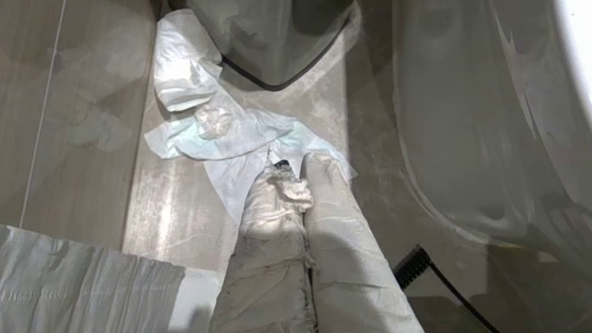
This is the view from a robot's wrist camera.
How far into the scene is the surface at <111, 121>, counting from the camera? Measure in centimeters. About 53.5 cm.
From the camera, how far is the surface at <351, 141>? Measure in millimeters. About 673 mm.
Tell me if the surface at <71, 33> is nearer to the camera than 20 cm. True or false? False.
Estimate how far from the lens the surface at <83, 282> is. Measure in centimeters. About 22.7 cm.
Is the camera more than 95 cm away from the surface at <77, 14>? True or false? False.
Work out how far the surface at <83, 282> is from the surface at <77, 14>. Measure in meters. About 0.270 m.
